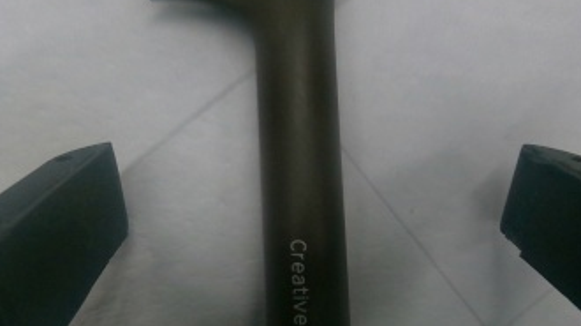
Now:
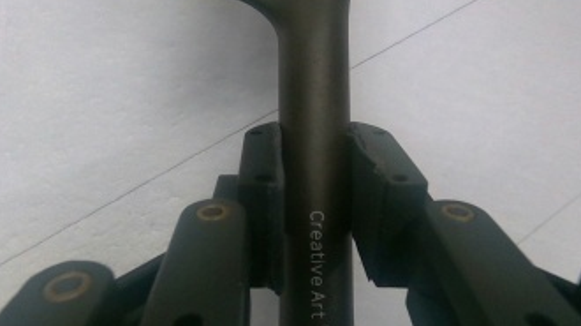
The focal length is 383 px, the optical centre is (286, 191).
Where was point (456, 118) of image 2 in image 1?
[521, 43]
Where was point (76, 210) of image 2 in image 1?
hidden
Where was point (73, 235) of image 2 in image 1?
hidden
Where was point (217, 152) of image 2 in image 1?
[168, 149]
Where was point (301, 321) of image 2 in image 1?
moved
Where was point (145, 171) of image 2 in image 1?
hidden
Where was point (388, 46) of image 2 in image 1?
out of view
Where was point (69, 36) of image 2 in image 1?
out of view
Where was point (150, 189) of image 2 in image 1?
hidden
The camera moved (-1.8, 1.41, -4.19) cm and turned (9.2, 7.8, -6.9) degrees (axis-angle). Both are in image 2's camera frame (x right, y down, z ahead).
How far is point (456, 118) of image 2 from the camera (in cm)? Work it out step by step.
Same point in image 1: (521, 43)
Lens distortion: small
Without the rotation = (521, 43) rotated by (-9.2, -7.8, 6.9) degrees = (457, 140)
Parallax in y = 140 - 118 = 22 px
Pixels from centre = 140 - 191 = -51 px
Depth = (focal length · move down - pixels from centre · move ahead) / parallax = (383 · 1.41 - (-51) · (-4.19)) / 22 = (540.03 - 213.69) / 22 = 326.34 / 22 = 14.8 cm
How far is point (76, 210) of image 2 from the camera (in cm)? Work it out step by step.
Same point in image 1: hidden, so can't triangulate
Depth ≈ 12.4 cm
